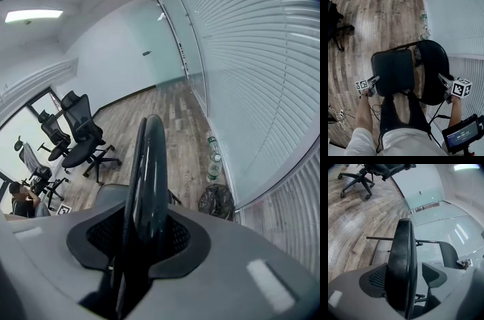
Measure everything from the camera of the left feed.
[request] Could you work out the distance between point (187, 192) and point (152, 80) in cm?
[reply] ~299 cm.
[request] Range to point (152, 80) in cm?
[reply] ~242 cm.
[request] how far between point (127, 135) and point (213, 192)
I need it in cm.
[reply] ~148 cm.
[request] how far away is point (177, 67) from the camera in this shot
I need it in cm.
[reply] ~213 cm.
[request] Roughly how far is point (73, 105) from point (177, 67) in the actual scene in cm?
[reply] ~265 cm.
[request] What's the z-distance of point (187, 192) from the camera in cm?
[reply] ~88 cm.
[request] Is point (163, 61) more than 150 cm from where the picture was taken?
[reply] Yes.
